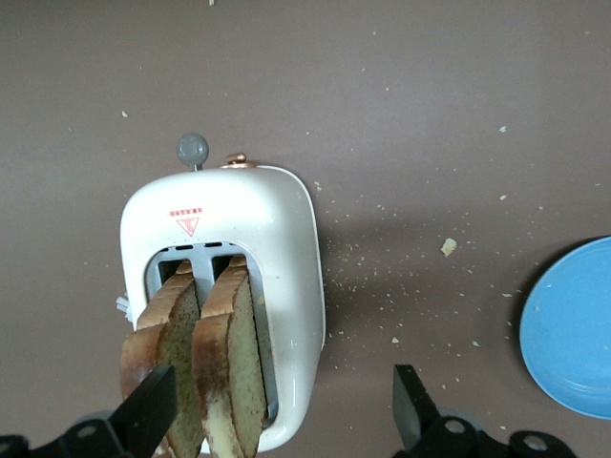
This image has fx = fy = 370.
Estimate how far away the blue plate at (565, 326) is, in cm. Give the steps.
Physical size: about 16.3 cm
Edge pixels: (565, 256), (565, 405)
Apparent size = 405 - 256 = 149 px
Distance from the camera = focal length * physical size / apparent size = 370 * 16.3 / 149 = 40.5 cm
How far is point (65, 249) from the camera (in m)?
0.45
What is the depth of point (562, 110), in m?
0.37
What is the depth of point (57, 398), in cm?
48.8
